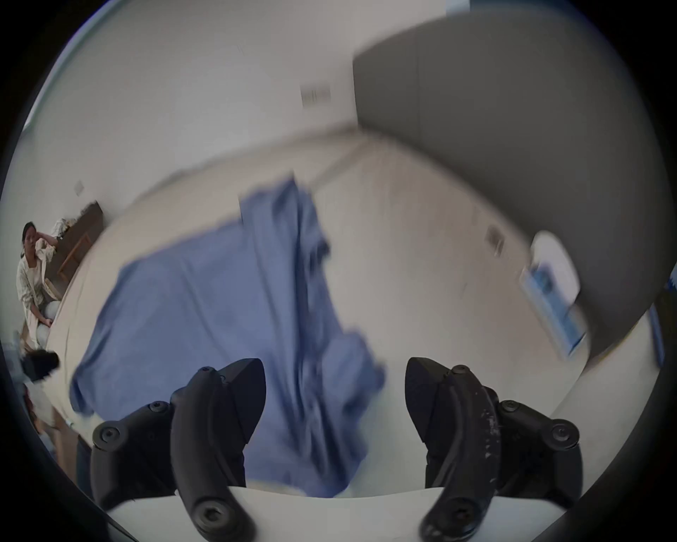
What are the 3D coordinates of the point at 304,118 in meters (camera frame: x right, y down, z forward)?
(-0.218, -0.968, 1.021)

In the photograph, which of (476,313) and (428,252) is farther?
(428,252)

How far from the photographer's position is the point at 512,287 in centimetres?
24.7

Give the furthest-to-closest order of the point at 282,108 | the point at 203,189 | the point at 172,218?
1. the point at 282,108
2. the point at 203,189
3. the point at 172,218

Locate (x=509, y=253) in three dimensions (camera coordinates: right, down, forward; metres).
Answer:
(0.328, -0.035, 0.293)

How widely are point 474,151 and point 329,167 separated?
1.444 feet

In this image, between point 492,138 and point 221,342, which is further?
point 492,138

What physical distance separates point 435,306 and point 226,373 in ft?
0.823

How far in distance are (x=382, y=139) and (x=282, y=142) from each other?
0.602 meters

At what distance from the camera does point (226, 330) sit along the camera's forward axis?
0.253 meters

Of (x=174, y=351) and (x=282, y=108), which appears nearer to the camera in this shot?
(x=174, y=351)

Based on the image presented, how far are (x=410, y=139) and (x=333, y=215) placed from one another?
1.705ft

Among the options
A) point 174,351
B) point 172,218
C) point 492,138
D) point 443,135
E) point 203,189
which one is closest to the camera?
point 174,351

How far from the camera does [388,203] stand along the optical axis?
419 mm

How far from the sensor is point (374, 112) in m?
0.804

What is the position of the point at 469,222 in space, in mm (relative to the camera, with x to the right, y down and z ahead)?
(275, -103, 357)

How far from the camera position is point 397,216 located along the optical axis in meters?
0.383

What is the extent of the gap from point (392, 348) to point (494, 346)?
0.141m

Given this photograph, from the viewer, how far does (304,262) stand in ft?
1.022

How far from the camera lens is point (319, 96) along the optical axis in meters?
0.928

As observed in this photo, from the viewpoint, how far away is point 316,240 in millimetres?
337

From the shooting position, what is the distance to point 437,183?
1.579 ft

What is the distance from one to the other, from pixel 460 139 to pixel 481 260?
350mm
